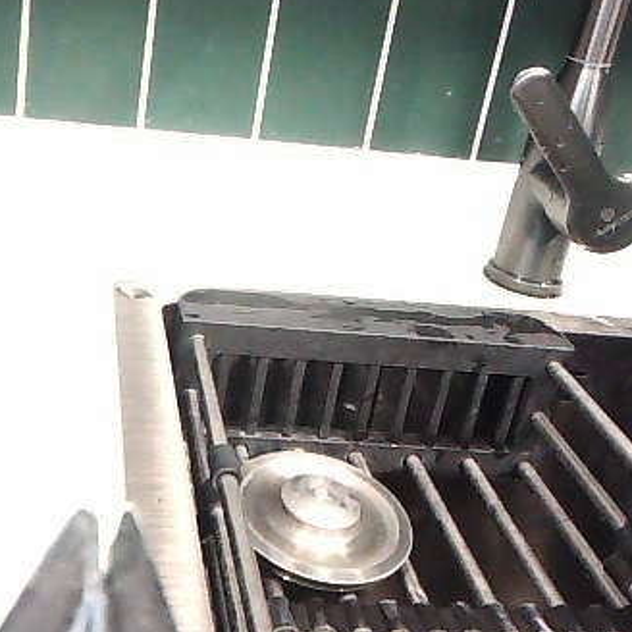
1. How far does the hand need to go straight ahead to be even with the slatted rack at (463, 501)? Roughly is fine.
Something like 10 inches.
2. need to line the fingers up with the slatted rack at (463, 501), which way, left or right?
Should be right.
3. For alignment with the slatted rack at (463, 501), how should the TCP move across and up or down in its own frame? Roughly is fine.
Move the gripper 6 inches right and 11 inches down.
